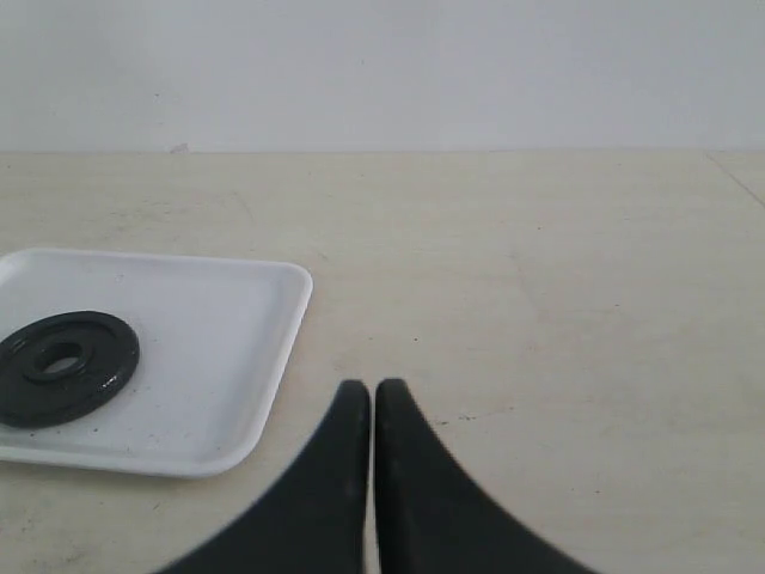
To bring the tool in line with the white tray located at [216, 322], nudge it left.
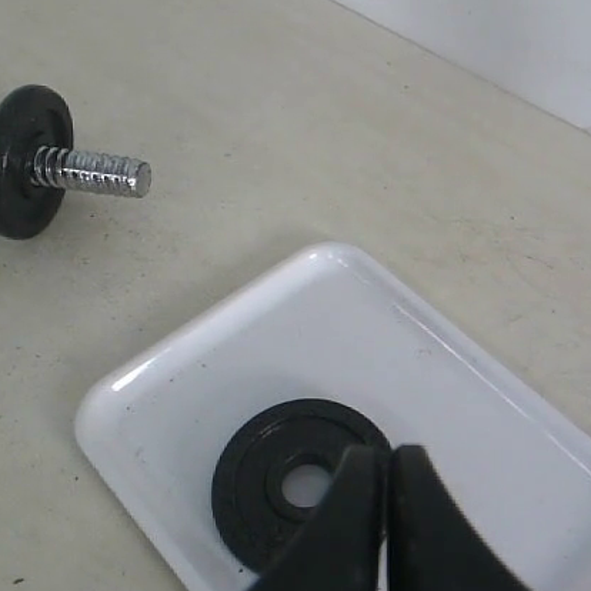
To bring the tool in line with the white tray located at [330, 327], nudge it left.
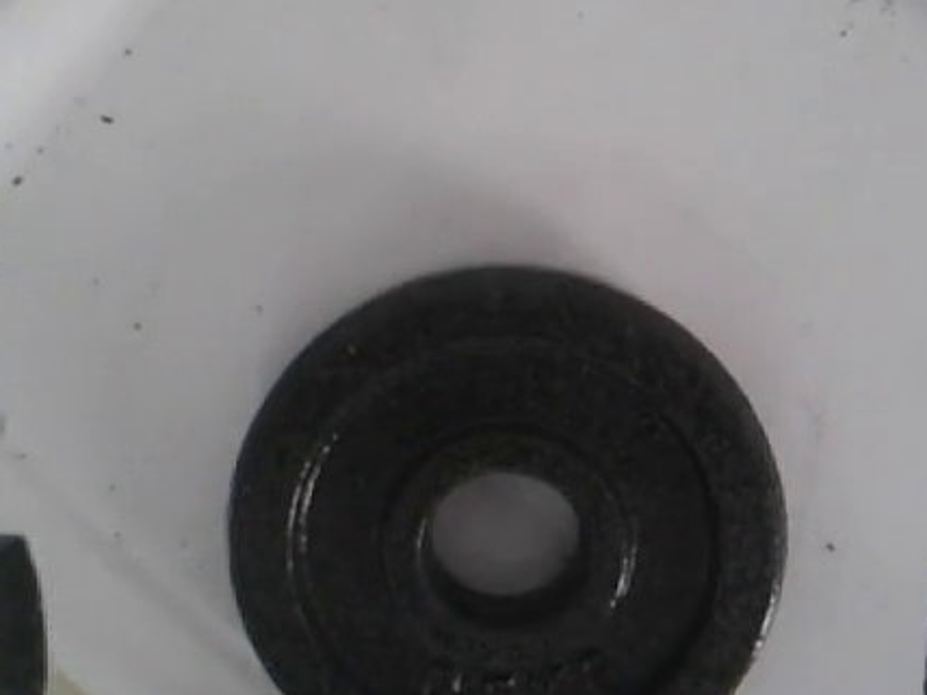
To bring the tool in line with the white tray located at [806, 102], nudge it right.
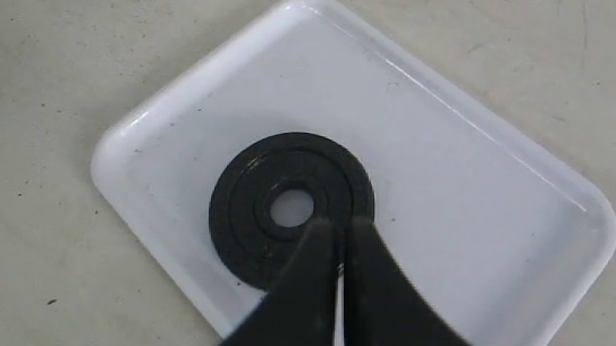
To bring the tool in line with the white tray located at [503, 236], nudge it right.
